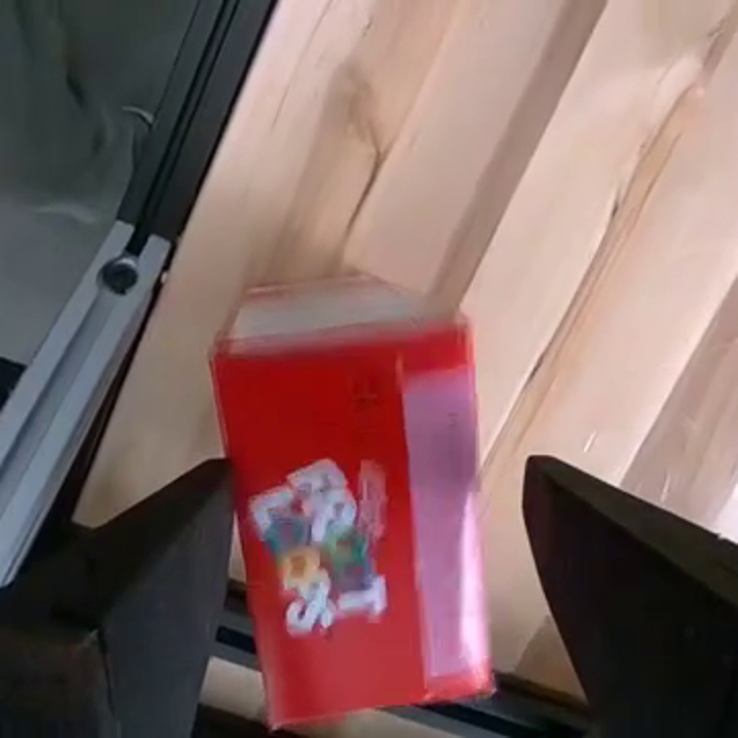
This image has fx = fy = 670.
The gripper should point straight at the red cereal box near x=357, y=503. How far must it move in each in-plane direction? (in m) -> left by 0.005; down by 0.004
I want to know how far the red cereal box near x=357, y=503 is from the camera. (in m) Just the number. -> 0.110
